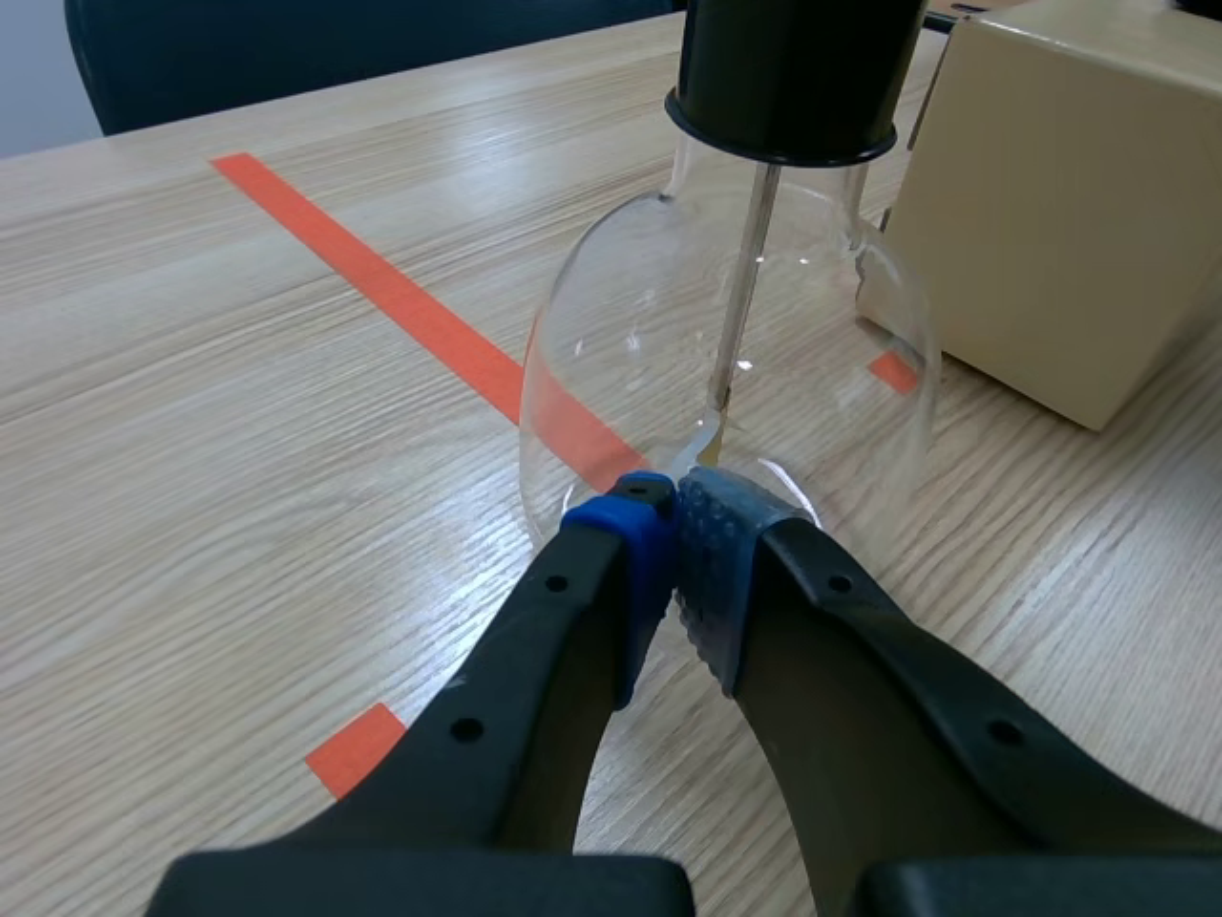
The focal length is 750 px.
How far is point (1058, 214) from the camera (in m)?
0.226
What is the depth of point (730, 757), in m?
0.168
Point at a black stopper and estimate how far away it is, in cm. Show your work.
Location: (787, 81)
Opposite edges: (678, 84), (900, 84)
Size in pixels = 900 - 678 = 222 px
Real size ≈ 3.5 cm
Depth = focal length * real size / size in pixels = 750 * 3.5 / 222 = 11.8 cm
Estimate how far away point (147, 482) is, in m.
0.220
